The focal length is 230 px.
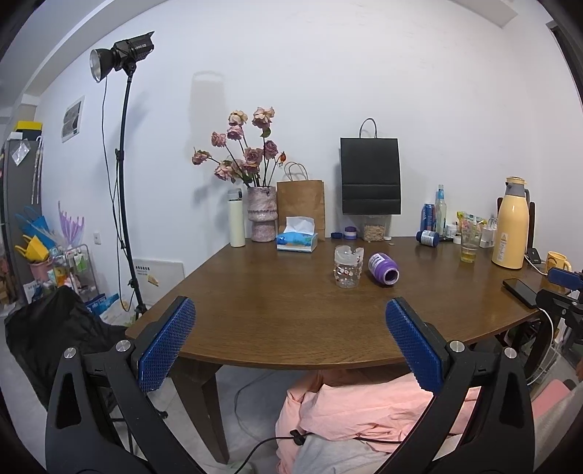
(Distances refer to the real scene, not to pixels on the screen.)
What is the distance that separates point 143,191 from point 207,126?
534mm

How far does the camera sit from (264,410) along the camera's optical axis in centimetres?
81.5

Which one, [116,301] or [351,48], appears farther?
[116,301]

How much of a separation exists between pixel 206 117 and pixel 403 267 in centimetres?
110.8

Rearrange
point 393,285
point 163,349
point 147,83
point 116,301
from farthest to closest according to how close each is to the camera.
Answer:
1. point 116,301
2. point 147,83
3. point 393,285
4. point 163,349

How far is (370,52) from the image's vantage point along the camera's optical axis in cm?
83.0

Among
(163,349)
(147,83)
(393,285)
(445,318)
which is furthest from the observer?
(147,83)

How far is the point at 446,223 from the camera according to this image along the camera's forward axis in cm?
98.2

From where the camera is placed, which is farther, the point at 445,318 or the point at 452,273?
the point at 452,273

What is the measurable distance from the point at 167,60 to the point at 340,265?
1.487 m

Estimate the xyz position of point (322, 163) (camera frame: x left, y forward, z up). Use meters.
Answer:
(-0.145, 0.995, 0.338)

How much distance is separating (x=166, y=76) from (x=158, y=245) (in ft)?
3.371

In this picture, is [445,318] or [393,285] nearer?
[445,318]

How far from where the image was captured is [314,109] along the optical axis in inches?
36.99

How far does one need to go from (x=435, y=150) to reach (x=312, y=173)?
26.33 inches

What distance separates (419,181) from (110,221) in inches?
73.82

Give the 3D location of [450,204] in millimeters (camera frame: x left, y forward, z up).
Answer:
(-845, 975, 167)

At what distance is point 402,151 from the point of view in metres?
0.945

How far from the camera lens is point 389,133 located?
3.061ft

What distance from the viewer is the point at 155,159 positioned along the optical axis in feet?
3.430

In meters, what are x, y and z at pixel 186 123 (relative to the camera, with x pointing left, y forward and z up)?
(0.556, 0.992, 0.600)

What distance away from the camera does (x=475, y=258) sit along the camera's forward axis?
620 mm

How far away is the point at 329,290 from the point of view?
1.685 ft
